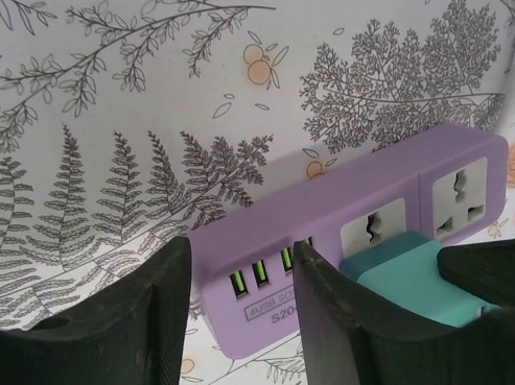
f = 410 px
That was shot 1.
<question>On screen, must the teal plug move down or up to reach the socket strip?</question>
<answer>Up</answer>
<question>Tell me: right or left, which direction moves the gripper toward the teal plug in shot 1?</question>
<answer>Right</answer>
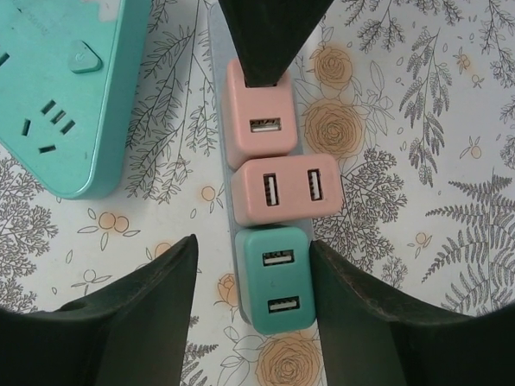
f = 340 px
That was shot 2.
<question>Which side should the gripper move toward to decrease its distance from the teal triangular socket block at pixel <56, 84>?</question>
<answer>Left</answer>
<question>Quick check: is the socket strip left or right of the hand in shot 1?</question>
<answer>Right</answer>
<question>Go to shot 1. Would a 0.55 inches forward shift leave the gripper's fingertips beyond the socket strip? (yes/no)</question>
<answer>No</answer>
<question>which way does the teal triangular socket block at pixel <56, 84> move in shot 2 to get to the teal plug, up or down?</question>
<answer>Down</answer>
